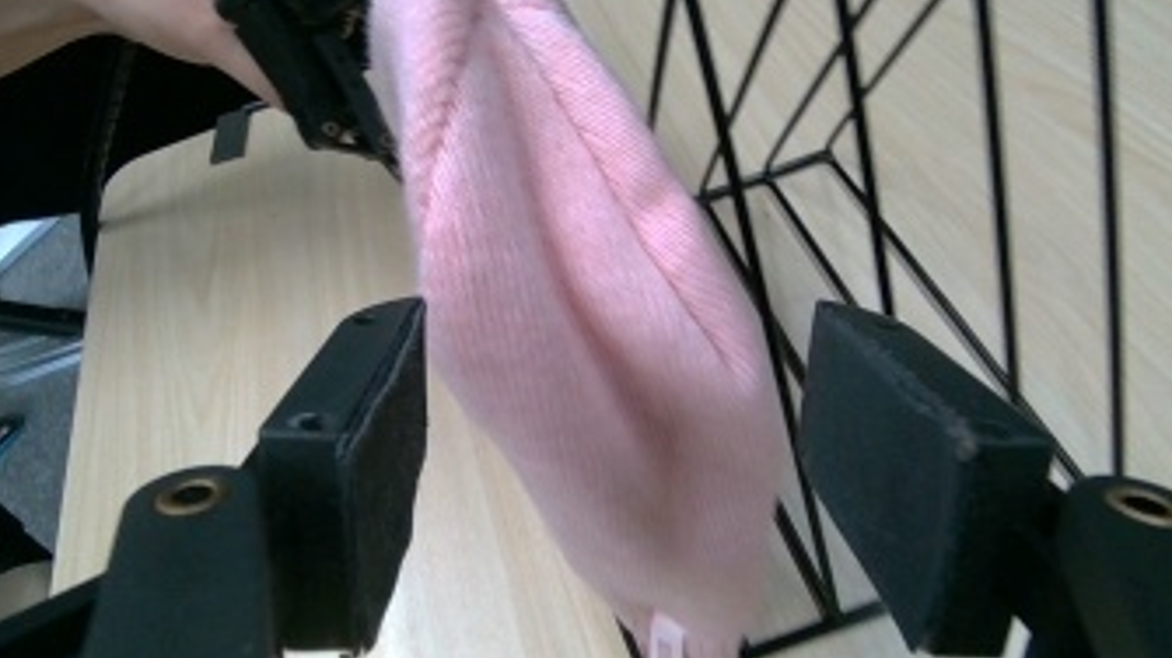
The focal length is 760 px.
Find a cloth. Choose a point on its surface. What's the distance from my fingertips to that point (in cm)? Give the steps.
Where the fingertips would meet: pixel (601, 341), depth ≈ 11.2 cm
Cloth: pixel (596, 334), depth ≈ 14.4 cm
Forward = object depth - fingertip depth = 14.4 - 11.2 = 3.2 cm
Right of the fingertips ≈ 0.2 cm
Down from the fingertips ≈ 0.0 cm
Straight-line distance = √(forward² + right² + down²) = √(3.2² + 0.2² + 0.0²) = 3.2 cm
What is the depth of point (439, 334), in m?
0.134
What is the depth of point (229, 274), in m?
0.401
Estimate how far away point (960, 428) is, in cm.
7.0
